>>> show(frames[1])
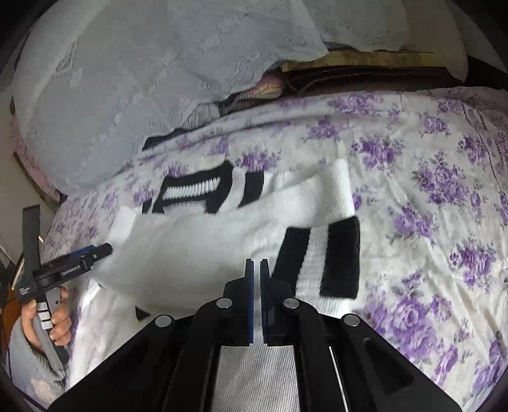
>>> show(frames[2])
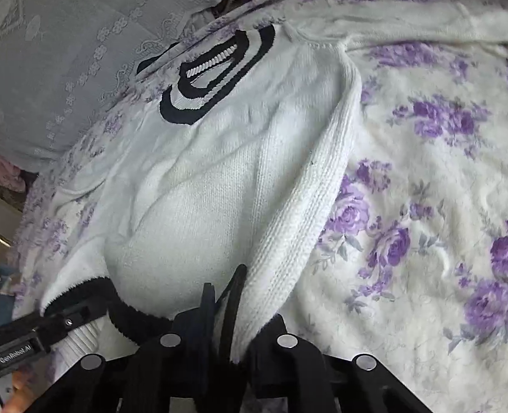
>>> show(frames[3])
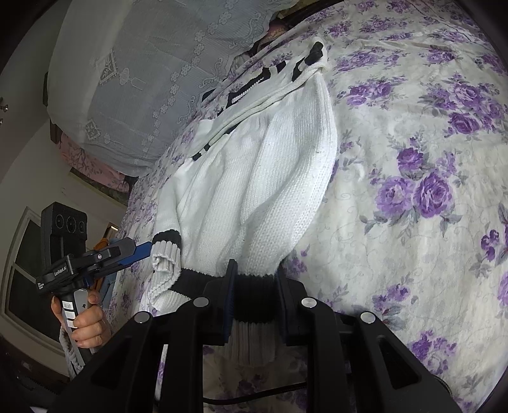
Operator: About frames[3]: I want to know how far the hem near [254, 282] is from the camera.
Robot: 10.4cm
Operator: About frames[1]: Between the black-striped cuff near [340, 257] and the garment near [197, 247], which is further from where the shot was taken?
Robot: the garment
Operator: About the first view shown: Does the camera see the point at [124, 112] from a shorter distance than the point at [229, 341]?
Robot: no
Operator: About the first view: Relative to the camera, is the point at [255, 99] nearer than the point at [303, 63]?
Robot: no
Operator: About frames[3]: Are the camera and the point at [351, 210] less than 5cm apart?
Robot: no
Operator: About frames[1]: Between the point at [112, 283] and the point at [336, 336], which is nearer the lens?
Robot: the point at [336, 336]
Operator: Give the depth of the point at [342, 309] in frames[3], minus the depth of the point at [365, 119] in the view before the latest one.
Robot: -6.5cm
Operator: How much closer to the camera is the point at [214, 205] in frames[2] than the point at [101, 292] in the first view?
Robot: 4.6cm
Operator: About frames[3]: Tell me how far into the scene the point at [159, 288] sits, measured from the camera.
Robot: 17.0cm
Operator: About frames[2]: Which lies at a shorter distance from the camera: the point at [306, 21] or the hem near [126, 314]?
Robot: the hem near [126, 314]
